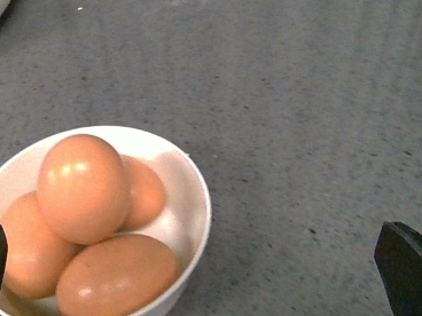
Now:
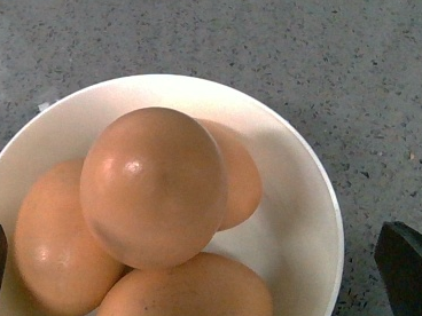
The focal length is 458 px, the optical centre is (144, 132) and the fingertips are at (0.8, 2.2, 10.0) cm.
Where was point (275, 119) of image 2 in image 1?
[166, 144]
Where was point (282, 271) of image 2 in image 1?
[186, 247]
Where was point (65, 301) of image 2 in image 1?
[36, 280]
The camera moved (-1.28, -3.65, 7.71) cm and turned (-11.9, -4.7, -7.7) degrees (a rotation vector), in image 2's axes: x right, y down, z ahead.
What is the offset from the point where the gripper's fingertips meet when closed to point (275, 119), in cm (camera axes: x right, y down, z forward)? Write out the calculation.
In image 1: (166, 144)
Lens distortion: small
Without the rotation = (166, 144) rotated by (11.9, 4.7, 7.7) degrees = (209, 53)
Parallax in x = 209 − 275 = -66 px
Pixels from centre = 209 − 144 = 65 px
Depth = (focal length × move right − pixels from centre × move ahead) ÷ parallax = (458 × (-1.28) − 65 × 7.71) ÷ (-66) = (-586.24 − 501.15) ÷ (-66) = -1087.39 ÷ (-66) = 16.5 cm
Right of the camera = (x − centre x) × depth ÷ focal length = (275 − 144) × 16.5 ÷ 458 = 4.7 cm
Down from the camera = (y − centre y) × depth ÷ focal length = (119 − 132) × 16.5 ÷ 458 = -0.5 cm
Offset = (right, down, depth) − fingertips = (4.7, -0.5, 16.5) − (0.8, 2.2, 10.0) = (3.9, -2.7, 6.5) cm
Between the fingers? no
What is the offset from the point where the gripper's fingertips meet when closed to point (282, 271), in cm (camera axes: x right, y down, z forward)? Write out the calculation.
In image 1: (186, 247)
Lens distortion: small
Without the rotation = (186, 247) rotated by (11.9, 4.7, 7.7) degrees = (213, 157)
Parallax in y = 157 − 271 = -114 px
Pixels from centre = 157 − 132 = 25 px
Depth = (focal length × move down − pixels from centre × move ahead) ÷ parallax = (458 × (-3.65) − 25 × 7.71) ÷ (-114) = (-1671.7 − 192.75) ÷ (-114) = -1864.45 ÷ (-114) = 16.4 cm
Right of the camera = (x − centre x) × depth ÷ focal length = (282 − 144) × 16.4 ÷ 458 = 4.9 cm
Down from the camera = (y − centre y) × depth ÷ focal length = (271 − 132) × 16.4 ÷ 458 = 5.0 cm
Offset = (right, down, depth) − fingertips = (4.9, 5.0, 16.4) − (0.8, 2.2, 10.0) = (4.1, 2.8, 6.4) cm
Between the fingers? no
